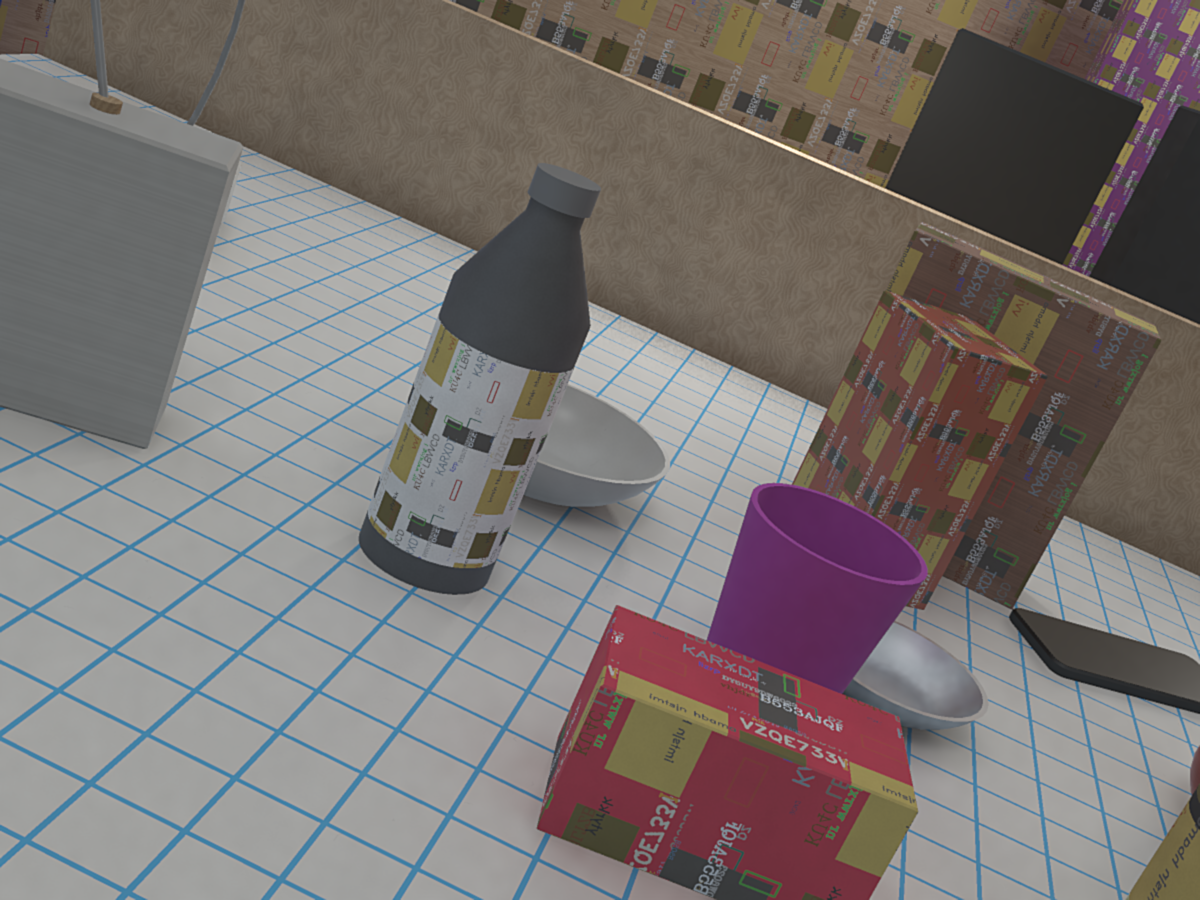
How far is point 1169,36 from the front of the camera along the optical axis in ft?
10.089

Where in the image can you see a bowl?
(918, 682)

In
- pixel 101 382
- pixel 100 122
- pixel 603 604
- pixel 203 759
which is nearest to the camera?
pixel 203 759

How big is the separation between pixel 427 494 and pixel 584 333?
4.03 inches

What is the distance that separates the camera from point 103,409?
680 mm

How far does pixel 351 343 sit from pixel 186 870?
520 mm

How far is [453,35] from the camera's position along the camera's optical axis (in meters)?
1.233

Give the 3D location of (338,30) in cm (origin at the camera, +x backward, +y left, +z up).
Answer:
(-125.5, 22.8, 36.6)

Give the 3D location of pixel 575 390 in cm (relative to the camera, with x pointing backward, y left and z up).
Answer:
(-89.7, 1.5, 3.7)

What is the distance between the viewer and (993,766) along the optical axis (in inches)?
28.73

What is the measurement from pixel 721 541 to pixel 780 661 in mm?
228

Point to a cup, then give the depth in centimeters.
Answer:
[810, 592], 62.1 centimeters

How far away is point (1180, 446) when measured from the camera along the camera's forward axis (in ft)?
3.908

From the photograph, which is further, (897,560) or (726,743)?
(897,560)

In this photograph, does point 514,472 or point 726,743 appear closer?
point 726,743

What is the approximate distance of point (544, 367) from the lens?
637 mm

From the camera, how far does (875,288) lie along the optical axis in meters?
1.212

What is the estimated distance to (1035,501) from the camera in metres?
0.924

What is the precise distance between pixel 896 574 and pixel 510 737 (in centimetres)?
20.4
